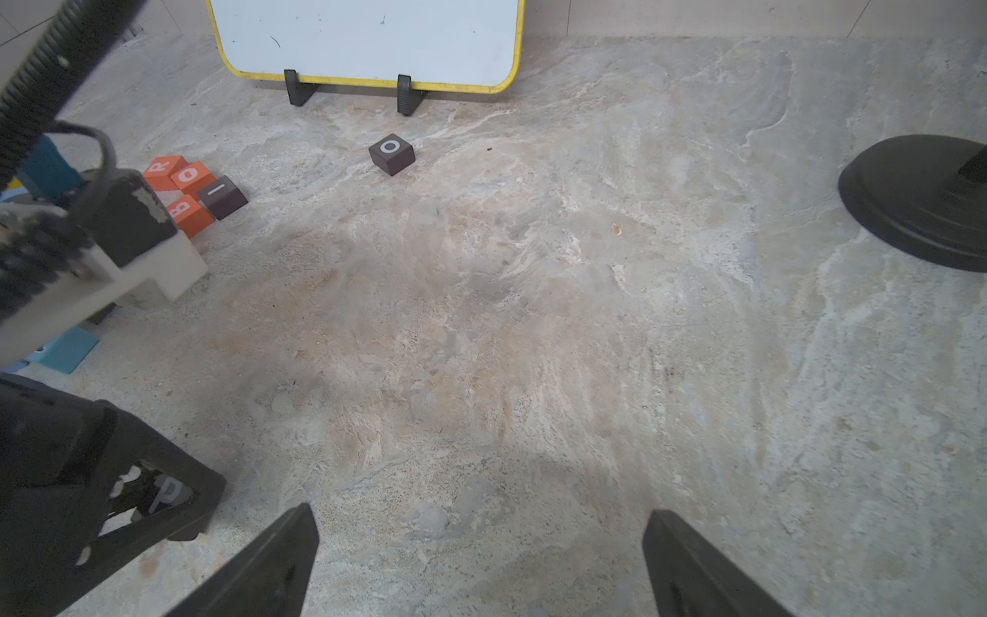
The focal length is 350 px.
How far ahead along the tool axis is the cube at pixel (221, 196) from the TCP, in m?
Roughly 0.262 m ahead of the tips.
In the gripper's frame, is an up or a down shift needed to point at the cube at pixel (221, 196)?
In gripper coordinates, pointing straight at the cube at pixel (221, 196) requires the gripper to move up.
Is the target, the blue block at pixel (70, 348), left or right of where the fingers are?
From what I can see, left.
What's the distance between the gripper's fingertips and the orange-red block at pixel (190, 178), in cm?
My estimate: 40.3 cm.
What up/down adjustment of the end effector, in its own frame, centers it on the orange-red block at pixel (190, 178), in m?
You'd move 0.059 m up.
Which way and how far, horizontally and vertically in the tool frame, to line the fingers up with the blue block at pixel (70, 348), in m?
You'd move 0.292 m to the left and 0.033 m down.
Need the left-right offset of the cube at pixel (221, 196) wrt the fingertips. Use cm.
23.4 cm to the left, more or less.
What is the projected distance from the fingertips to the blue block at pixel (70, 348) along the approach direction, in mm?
148 mm more.
